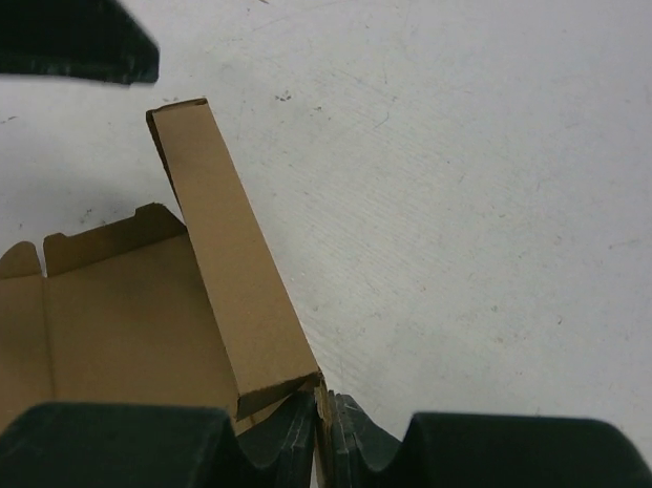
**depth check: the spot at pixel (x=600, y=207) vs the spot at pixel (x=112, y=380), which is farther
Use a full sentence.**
Between the spot at pixel (x=600, y=207) and the spot at pixel (x=112, y=380), the more distant from the lens is the spot at pixel (x=600, y=207).

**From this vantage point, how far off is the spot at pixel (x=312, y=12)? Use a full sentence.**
The z-distance from the camera to the spot at pixel (x=312, y=12) is 339 mm.

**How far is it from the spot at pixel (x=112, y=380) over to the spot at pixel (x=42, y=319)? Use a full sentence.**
The spot at pixel (x=112, y=380) and the spot at pixel (x=42, y=319) are 47 mm apart.

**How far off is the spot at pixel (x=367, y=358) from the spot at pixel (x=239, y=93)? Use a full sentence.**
The estimated distance from the spot at pixel (x=367, y=358) to the spot at pixel (x=239, y=93) is 200 mm.

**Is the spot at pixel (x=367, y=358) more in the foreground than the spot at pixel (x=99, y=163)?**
Yes.

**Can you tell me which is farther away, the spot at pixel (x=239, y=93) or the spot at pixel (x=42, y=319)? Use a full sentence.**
Given the spot at pixel (x=239, y=93) and the spot at pixel (x=42, y=319), the farther one from the lens is the spot at pixel (x=239, y=93).

